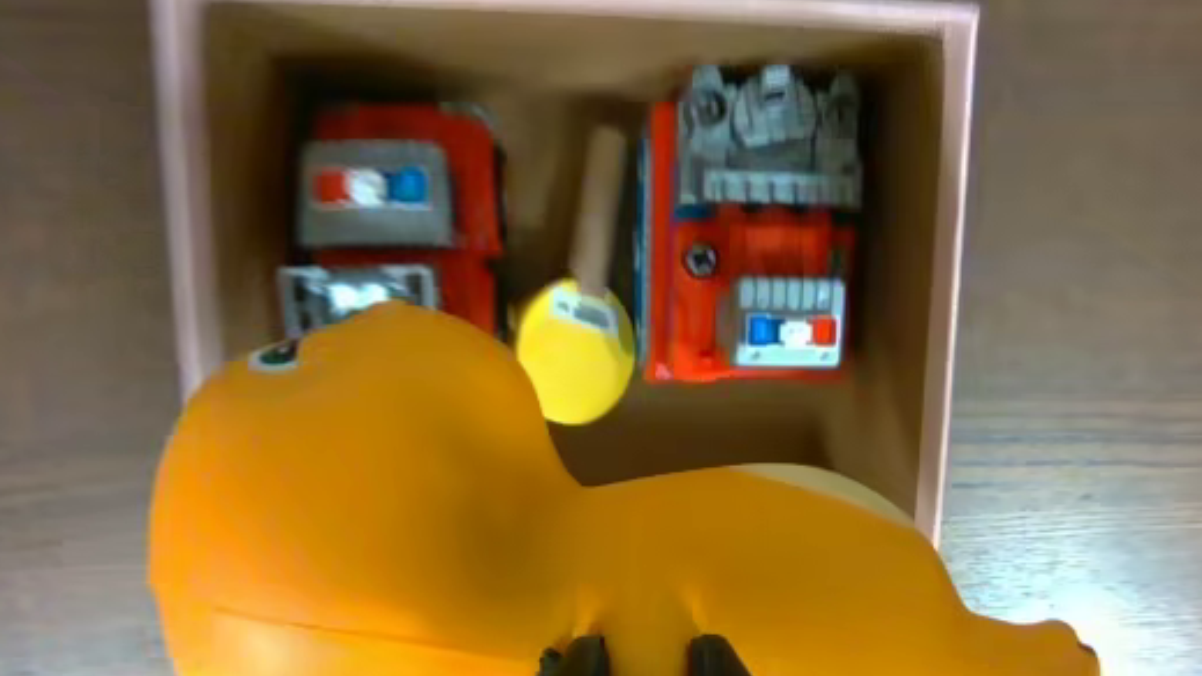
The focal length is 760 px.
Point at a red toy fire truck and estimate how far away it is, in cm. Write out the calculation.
Position in the image: (751, 160)
Edges: (640, 223), (855, 223)
Apparent size = 855 - 640 = 215 px
Physical size ≈ 6.8 cm
Depth = focal length · physical size / apparent size = 760 · 6.8 / 215 = 24.0 cm
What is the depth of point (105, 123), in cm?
25.7
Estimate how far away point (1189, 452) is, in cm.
31.7
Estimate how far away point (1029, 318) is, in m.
0.30
